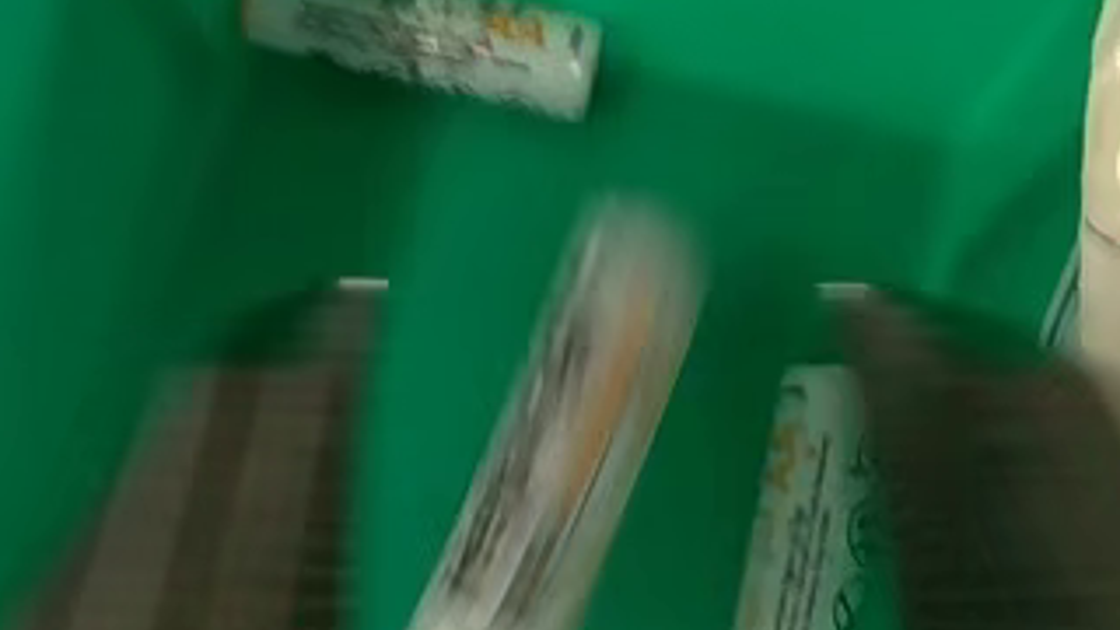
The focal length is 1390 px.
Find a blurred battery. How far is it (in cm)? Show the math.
Location: (540, 460)
Edges: (488, 449), (623, 506)
Span in pixels = sqrt((623 - 488)**2 + (506 - 449)**2) = 147 px
True span ~ 1.8 cm
Distance from the camera = focal length * true span / span in pixels = 1390 * 1.8 / 147 = 17.0 cm
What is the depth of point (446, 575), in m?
0.156
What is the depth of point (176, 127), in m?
0.195
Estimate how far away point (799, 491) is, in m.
0.169
